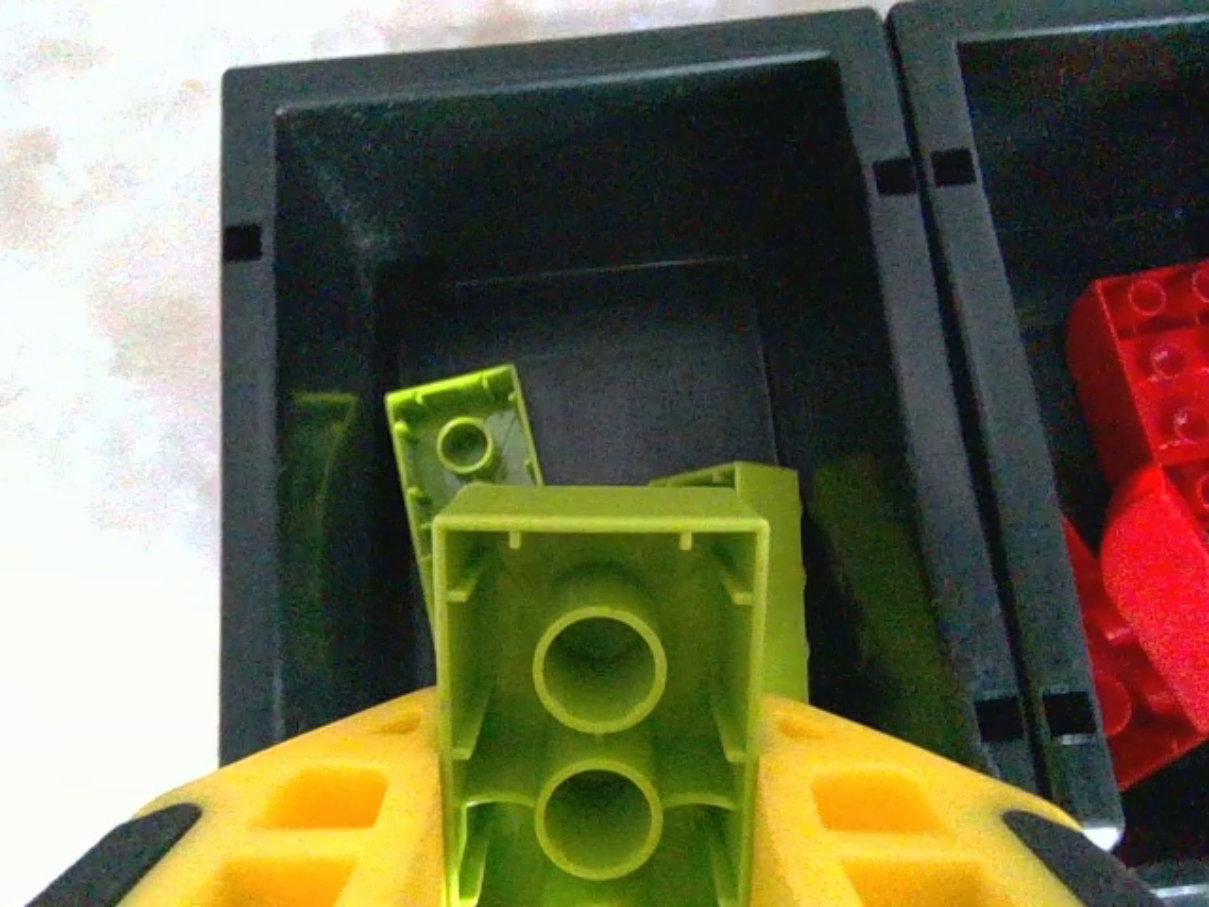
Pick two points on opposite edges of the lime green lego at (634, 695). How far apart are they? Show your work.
True size ≈ 3.0 cm
Opposite edges: (441, 695), (758, 695)
Apparent size = 758 − 441 = 317 px
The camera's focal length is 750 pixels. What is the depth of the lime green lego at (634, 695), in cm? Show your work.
Distance from the camera = focal length × true size ÷ apparent size = 750 × 3.0 ÷ 317 = 7.1 cm
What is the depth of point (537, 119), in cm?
14.0
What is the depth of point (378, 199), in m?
0.16
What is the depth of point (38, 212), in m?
0.21
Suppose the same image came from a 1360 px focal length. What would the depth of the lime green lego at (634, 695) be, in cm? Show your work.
Distance from the camera = focal length × true size ÷ apparent size = 1360 × 3.0 ÷ 317 = 12.9 cm
